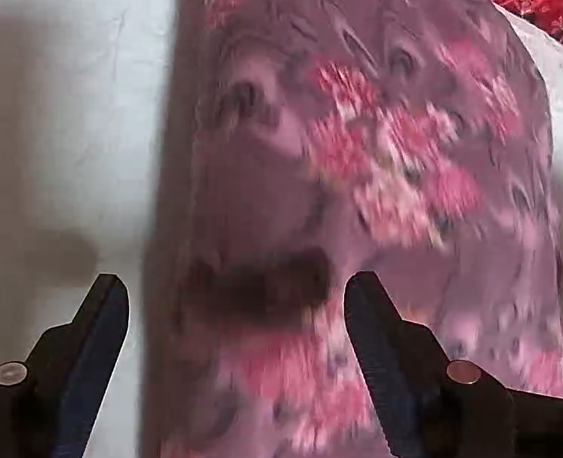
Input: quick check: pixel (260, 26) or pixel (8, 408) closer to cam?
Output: Pixel (8, 408)
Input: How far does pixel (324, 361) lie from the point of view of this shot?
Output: Approx. 10.8 centimetres
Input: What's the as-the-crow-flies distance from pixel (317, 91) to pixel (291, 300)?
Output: Approx. 5.5 centimetres
